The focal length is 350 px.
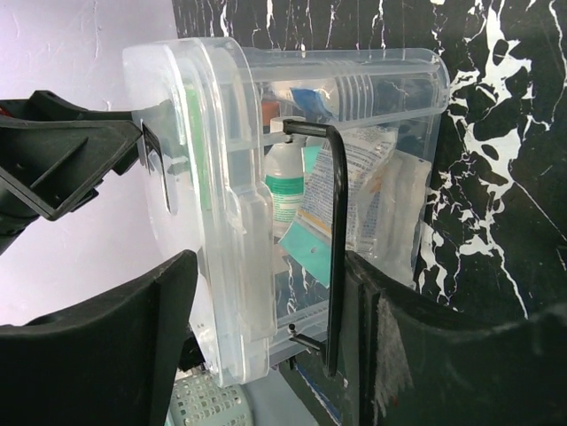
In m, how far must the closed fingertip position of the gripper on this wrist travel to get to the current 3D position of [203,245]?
0.03

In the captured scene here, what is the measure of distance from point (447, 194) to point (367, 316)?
0.417 ft

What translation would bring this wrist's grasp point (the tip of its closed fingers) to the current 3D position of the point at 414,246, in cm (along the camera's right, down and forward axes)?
(8.8, 0.2, 6.4)

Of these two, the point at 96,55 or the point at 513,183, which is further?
the point at 96,55

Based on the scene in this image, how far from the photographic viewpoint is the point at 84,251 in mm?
684

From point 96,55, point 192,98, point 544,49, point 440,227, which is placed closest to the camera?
point 192,98

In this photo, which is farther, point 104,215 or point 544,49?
point 104,215

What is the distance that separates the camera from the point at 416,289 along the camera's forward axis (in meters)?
0.23

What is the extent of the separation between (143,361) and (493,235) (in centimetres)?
16.4

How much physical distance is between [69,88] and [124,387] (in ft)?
2.22

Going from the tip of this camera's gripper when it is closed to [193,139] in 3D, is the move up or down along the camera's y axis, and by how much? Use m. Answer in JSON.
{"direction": "up", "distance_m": 0.042}

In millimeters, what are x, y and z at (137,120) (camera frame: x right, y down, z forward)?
(-100, -66, 238)

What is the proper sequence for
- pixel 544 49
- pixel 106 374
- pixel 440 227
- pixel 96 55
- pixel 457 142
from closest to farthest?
pixel 106 374
pixel 544 49
pixel 457 142
pixel 440 227
pixel 96 55

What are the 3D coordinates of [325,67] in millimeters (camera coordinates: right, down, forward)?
(17, -60, 142)

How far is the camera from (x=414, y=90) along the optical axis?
164mm

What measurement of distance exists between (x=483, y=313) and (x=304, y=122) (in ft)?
0.47

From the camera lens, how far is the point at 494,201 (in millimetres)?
165

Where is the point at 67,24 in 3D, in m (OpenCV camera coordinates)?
(-0.359, -0.318, 0.572)

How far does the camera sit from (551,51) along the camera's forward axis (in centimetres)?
13.2

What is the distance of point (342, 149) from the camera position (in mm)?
113

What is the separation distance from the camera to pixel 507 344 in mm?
40

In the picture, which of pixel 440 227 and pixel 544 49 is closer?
pixel 544 49

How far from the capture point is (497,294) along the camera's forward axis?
0.573 feet

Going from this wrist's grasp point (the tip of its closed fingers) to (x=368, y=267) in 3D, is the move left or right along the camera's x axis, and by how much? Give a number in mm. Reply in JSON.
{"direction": "right", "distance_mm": 37}

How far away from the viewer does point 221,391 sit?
0.78 m

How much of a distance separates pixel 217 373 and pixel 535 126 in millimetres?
175
